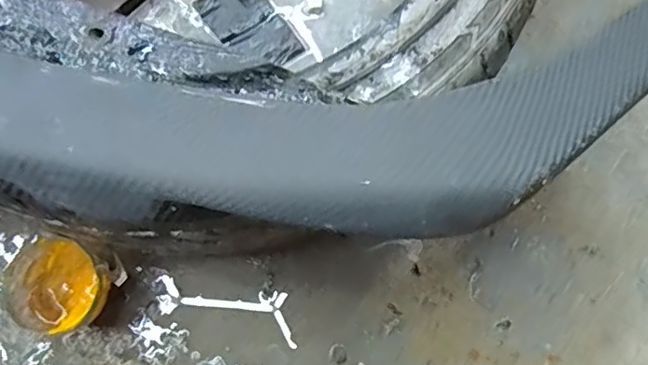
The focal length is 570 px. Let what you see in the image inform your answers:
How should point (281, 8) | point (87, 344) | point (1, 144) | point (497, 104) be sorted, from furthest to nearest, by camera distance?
point (281, 8) → point (87, 344) → point (497, 104) → point (1, 144)

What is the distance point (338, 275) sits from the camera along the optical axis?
1.820ft

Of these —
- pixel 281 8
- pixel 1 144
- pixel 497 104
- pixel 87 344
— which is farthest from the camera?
pixel 281 8

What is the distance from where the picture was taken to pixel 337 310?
0.549 meters

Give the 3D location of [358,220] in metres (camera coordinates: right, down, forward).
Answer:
(0.018, 0.021, 0.304)

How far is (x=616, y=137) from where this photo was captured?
606 millimetres

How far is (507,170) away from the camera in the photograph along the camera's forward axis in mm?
313

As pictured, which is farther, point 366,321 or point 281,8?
point 281,8

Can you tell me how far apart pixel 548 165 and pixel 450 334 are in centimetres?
28.2

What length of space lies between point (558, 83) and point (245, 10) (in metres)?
0.385

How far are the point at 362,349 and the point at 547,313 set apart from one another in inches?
7.29

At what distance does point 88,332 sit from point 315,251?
0.740 ft

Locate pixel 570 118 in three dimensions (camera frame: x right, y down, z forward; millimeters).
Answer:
(141, -37, 330)

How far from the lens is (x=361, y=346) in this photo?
54.2 cm

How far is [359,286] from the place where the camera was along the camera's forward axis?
1.821 feet

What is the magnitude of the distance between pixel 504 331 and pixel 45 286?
16.85 inches

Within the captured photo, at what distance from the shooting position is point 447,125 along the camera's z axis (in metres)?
0.325

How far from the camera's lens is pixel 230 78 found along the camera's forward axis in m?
0.333

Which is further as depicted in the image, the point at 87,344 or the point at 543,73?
the point at 87,344

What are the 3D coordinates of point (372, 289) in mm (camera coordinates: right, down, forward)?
(47, 105, 555)

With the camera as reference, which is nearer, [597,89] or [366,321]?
[597,89]

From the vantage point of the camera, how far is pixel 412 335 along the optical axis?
0.548 m

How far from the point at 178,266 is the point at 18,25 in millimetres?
282
